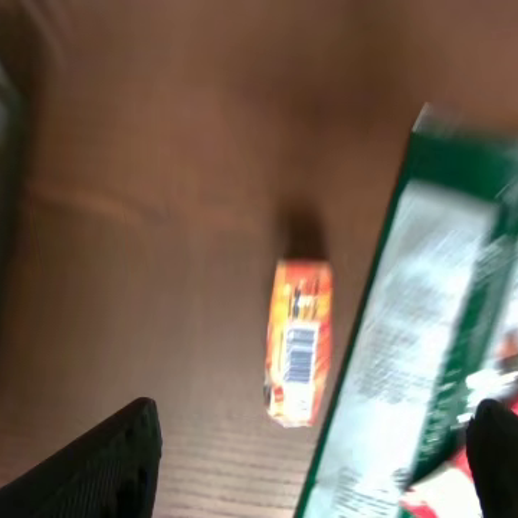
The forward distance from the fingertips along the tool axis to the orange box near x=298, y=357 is 10.0 centimetres.
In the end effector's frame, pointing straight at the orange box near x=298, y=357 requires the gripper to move down.
